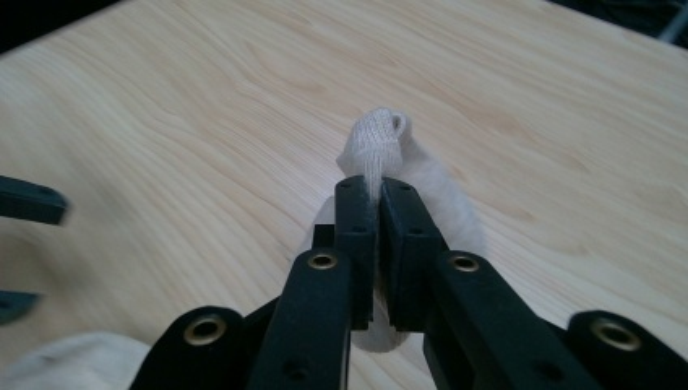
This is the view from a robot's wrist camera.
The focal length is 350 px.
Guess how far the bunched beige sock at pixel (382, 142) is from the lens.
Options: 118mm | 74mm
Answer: 118mm
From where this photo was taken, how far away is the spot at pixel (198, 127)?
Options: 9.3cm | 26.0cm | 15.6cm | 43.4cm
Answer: 26.0cm
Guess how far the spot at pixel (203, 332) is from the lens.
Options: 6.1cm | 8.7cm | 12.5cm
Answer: 6.1cm
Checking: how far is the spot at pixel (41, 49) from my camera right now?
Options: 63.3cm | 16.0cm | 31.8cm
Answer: 31.8cm
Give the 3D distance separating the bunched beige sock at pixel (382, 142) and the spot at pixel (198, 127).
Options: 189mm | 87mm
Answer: 189mm
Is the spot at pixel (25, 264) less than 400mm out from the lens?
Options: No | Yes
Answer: Yes
